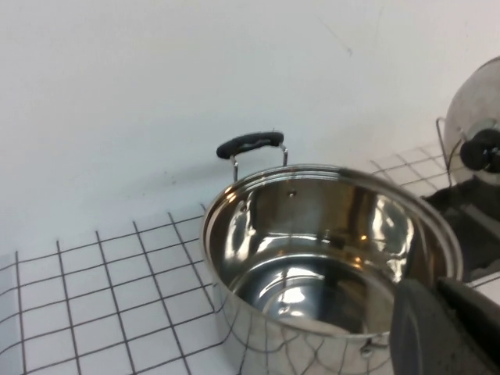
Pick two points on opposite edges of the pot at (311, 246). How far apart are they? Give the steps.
Physical size ≈ 22.7 cm
Edge pixels: (204, 253), (460, 253)
Size in pixels = 460 - 204 = 256 px
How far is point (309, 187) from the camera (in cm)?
54.1
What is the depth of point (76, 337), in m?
0.505
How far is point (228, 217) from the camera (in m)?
0.501
